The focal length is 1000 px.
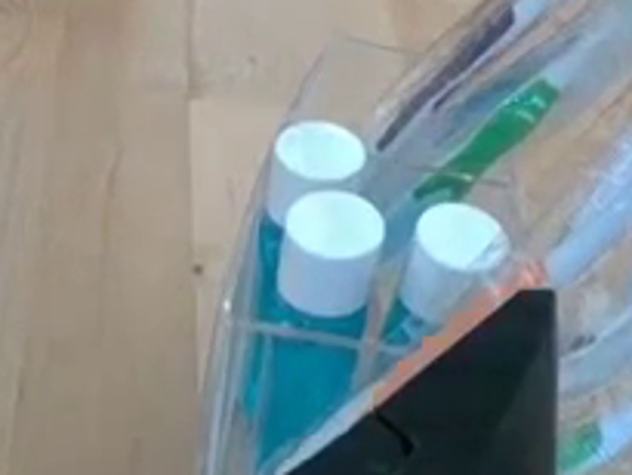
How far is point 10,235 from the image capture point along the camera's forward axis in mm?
349

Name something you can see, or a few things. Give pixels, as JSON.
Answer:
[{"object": "clear plastic holder", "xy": [279, 322]}]

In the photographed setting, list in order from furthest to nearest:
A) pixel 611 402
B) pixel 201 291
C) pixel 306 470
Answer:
pixel 201 291, pixel 611 402, pixel 306 470

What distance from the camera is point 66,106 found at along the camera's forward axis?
1.313 ft

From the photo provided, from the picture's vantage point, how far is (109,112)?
1.314ft

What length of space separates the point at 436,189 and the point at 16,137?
188mm

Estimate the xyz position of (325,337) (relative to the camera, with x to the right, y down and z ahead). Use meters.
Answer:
(0.003, 0.023, 0.240)

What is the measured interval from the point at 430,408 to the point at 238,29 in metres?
0.394

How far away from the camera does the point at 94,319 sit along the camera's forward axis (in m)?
0.328

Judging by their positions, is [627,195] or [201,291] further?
[201,291]

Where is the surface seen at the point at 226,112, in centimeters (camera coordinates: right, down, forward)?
(-3.3, -5.0, 41.1)

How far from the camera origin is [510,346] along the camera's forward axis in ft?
0.286

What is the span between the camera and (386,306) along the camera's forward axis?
0.787 ft

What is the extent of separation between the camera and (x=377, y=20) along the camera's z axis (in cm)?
48.0

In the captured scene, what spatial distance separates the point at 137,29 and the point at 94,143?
0.078 meters

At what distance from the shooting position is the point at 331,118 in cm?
41.5

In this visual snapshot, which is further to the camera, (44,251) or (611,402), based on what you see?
(44,251)

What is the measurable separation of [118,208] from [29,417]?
0.285ft
